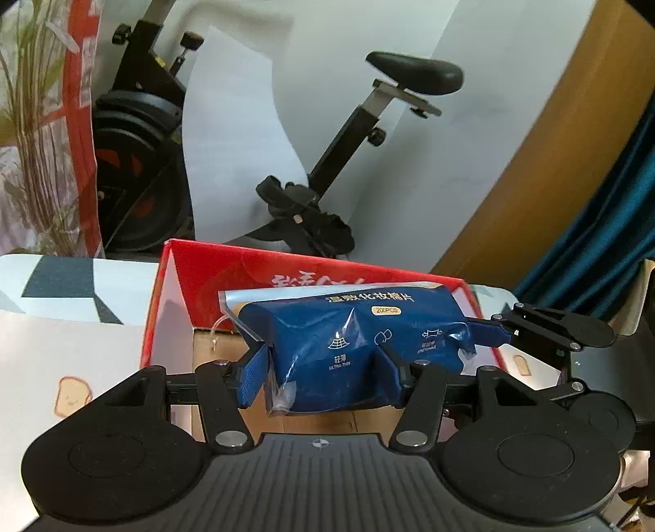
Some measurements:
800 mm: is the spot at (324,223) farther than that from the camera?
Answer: yes
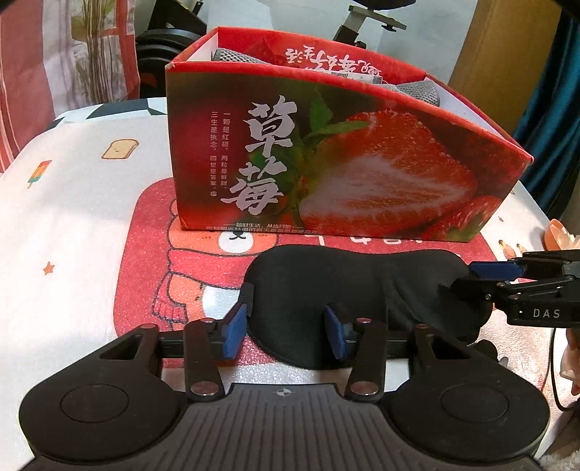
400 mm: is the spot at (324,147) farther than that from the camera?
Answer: no
